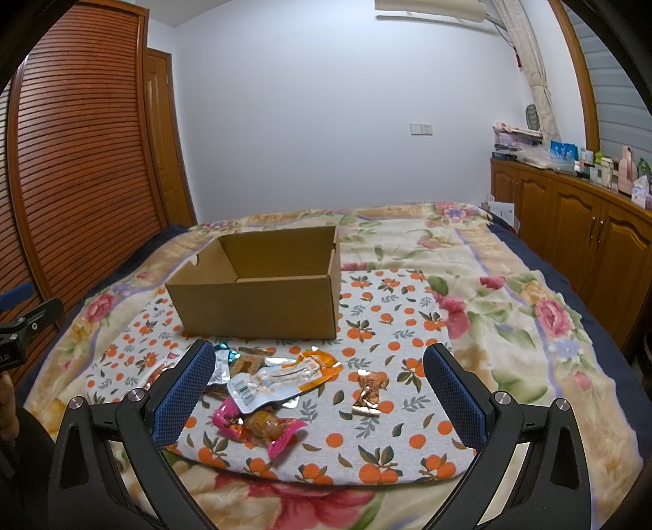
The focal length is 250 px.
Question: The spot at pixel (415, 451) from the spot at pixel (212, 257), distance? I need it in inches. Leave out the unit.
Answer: 22

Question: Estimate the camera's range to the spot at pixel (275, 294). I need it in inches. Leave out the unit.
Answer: 15

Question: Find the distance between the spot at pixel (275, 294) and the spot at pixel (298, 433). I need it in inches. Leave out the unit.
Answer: 8

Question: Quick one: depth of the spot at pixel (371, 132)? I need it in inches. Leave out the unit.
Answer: 64

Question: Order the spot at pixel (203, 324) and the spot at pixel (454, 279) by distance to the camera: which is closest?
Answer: spot at pixel (203, 324)

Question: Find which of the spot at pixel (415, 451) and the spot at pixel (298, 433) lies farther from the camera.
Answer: spot at pixel (298, 433)

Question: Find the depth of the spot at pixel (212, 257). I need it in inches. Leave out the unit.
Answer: 22

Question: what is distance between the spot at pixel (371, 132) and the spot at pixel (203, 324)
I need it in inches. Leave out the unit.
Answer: 69

